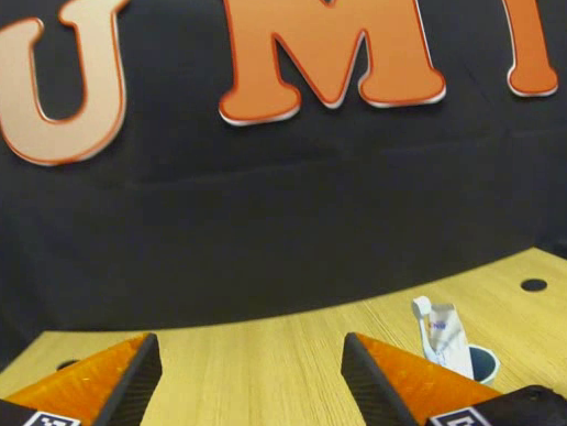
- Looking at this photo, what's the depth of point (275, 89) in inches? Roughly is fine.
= 19
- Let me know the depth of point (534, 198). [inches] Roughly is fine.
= 25
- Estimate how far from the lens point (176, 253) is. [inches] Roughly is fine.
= 22
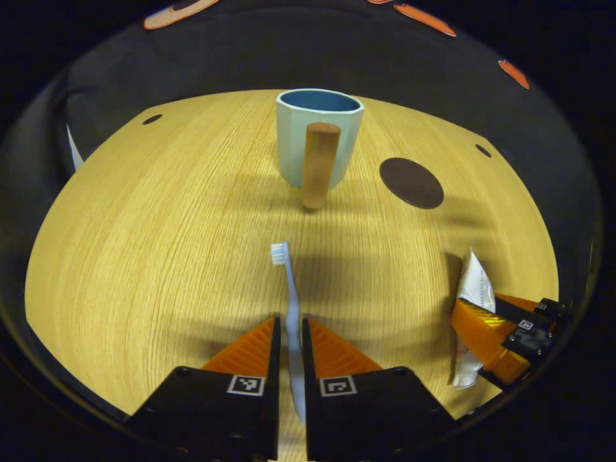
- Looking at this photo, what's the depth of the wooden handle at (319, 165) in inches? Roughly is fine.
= 6
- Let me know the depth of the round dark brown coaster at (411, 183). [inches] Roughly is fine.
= 9
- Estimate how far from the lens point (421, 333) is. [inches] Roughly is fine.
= 6
